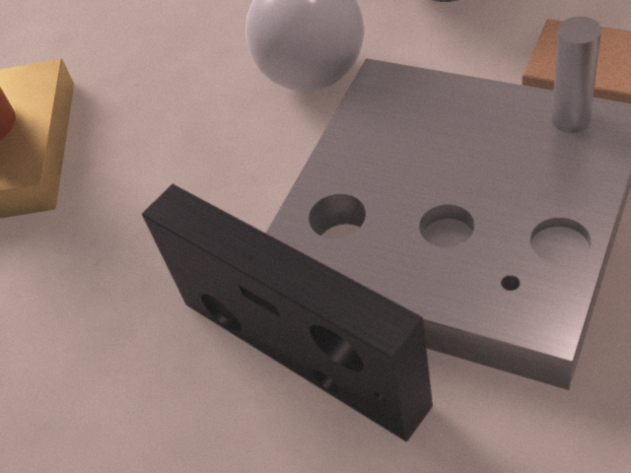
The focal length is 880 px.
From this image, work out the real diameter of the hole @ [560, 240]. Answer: around 2.6 cm
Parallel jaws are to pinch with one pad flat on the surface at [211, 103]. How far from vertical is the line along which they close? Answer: around 0°
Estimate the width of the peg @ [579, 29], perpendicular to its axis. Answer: around 1.9 cm
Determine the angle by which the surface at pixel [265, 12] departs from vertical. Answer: around 52°
